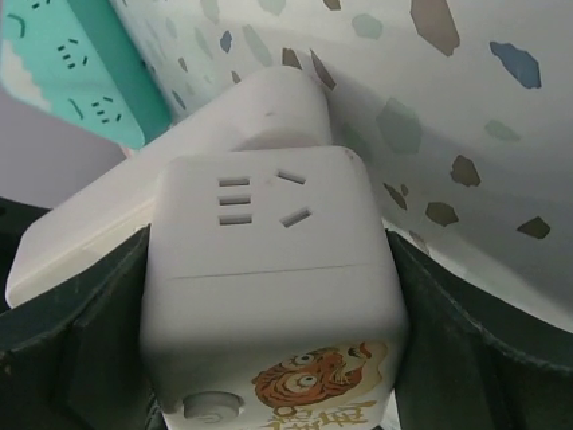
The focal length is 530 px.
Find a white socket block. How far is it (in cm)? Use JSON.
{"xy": [273, 324], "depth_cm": 10.4}
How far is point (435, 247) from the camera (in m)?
0.162
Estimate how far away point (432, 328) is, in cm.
10.0
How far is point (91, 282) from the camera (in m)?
0.102
